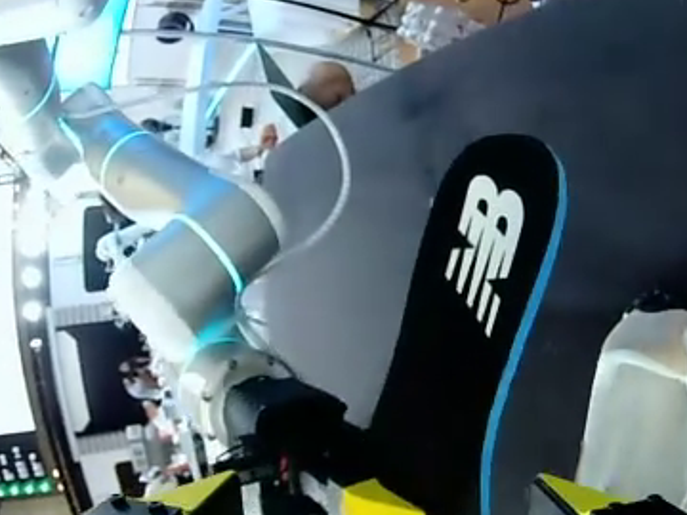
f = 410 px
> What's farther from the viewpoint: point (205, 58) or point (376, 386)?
Point (205, 58).
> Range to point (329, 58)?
Roughly 1.44 m.
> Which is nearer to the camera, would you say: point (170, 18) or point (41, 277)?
Point (170, 18).
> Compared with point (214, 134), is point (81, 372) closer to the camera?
No.
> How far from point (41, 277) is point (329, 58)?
Roughly 6.32 m.
